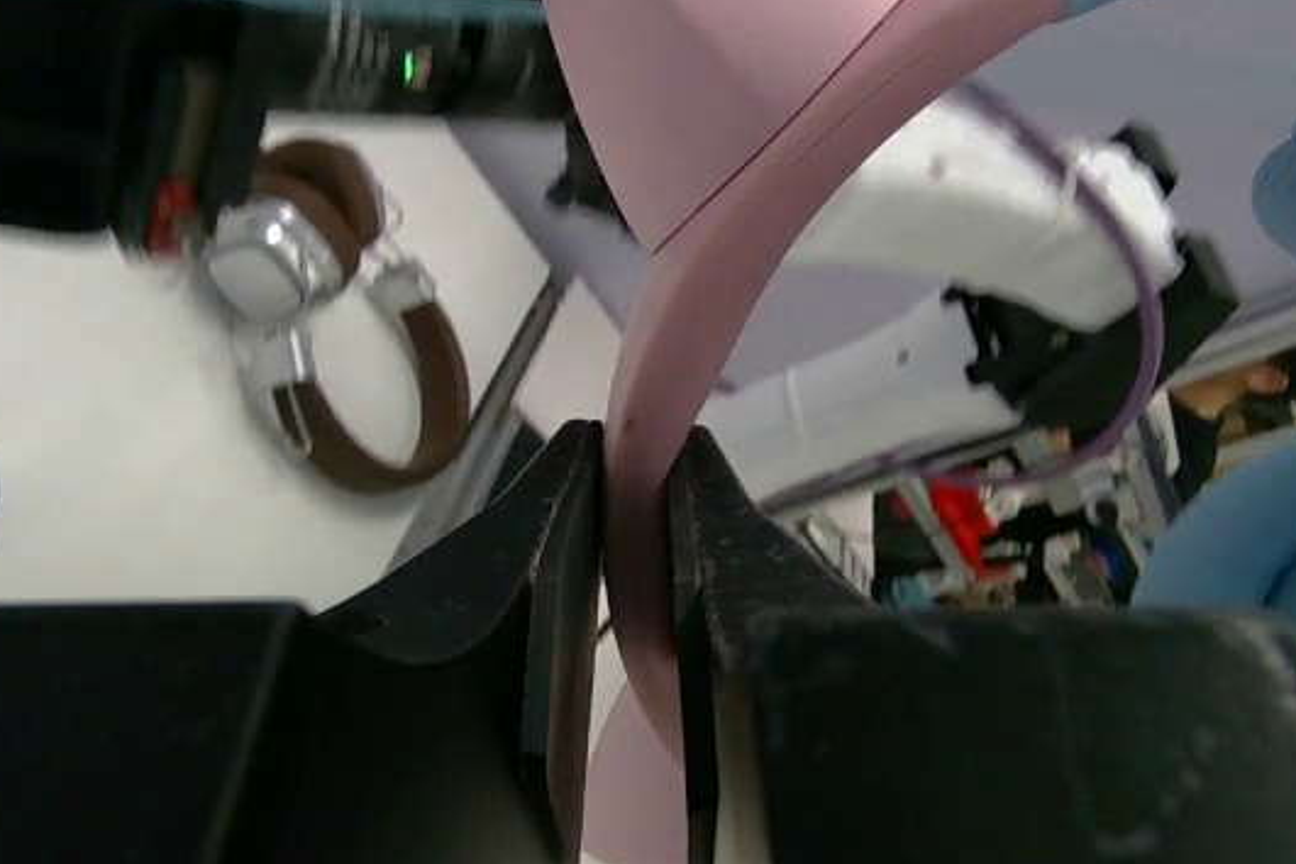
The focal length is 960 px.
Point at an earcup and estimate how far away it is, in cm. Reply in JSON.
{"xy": [328, 164], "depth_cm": 53.2}
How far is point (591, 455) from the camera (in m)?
0.129
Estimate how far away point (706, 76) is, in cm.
11.1
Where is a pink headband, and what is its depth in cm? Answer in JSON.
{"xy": [750, 30], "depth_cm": 10.9}
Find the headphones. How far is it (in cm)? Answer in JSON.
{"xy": [284, 255], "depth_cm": 49.0}
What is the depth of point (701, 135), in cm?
11.5
